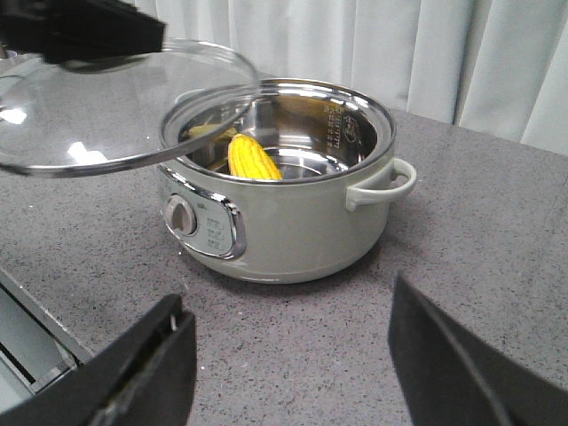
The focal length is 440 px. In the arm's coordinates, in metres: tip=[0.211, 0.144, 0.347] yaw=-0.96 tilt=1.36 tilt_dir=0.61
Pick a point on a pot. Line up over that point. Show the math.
Pot: at (293, 209)
Spot straight below the gripper: below the picture
Offset right in the picture ≈ 0.004 m
Offset up in the picture ≈ 0.224 m
Picture right, in the arm's axes = (cos(yaw), sin(yaw)) = (cos(-0.96), sin(-0.96)) = (0.574, -0.819)
Picture up, in the arm's axes = (-sin(yaw), cos(yaw)) = (0.819, 0.574)
Move = offset right × picture right + offset up × picture up = 0.004 × (0.574, -0.819) + 0.224 × (0.819, 0.574) = (0.186, 0.125) m
New position = tip + move = (0.211, 0.144) + (0.186, 0.125) = (0.397, 0.269) m
Length of the move = √(0.186² + 0.125²) = 0.224 m
Lined up already (within 0.02 m)? 0.224 ≥ 0.02, so no
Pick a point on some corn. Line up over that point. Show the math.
Corn: at (253, 159)
Spot straight below the gripper: below the picture
Offset right in the picture ≈ -0.035 m
Offset up in the picture ≈ 0.335 m
Picture right, in the arm's axes = (cos(yaw), sin(yaw)) = (cos(-0.96), sin(-0.96)) = (0.574, -0.819)
Picture up, in the arm's axes = (-sin(yaw), cos(yaw)) = (0.819, 0.574)
Move = offset right × picture right + offset up × picture up = -0.035 × (0.574, -0.819) + 0.335 × (0.819, 0.574) = (0.254, 0.221) m
New position = tip + move = (0.211, 0.144) + (0.254, 0.221) = (0.465, 0.365) m
Length of the move = √(0.254² + 0.221²) = 0.337 m
Lined up already (within 0.02 m)? 0.337 ≥ 0.02, so no
